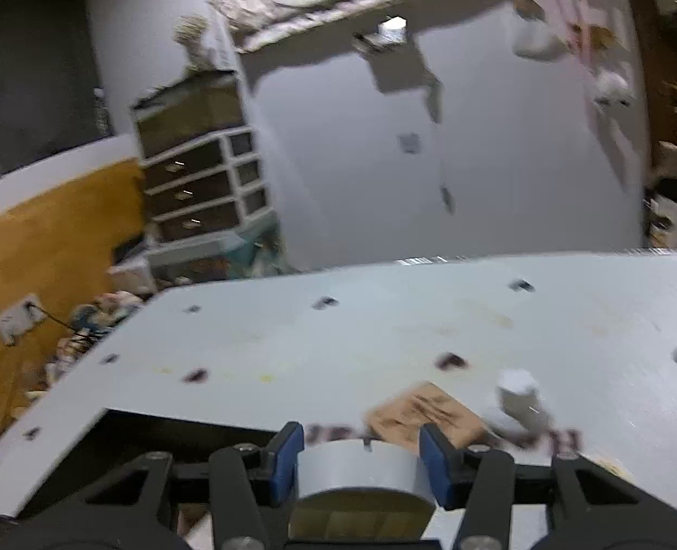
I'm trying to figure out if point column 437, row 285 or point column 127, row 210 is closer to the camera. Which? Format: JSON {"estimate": "point column 437, row 285"}
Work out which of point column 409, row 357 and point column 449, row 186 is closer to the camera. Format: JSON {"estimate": "point column 409, row 357"}
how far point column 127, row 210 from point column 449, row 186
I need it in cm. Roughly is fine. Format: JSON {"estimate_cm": 114}
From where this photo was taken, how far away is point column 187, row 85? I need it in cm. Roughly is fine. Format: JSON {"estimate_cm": 103}
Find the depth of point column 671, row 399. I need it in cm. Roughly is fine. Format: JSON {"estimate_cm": 23}
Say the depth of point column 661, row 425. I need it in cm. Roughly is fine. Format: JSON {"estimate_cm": 21}
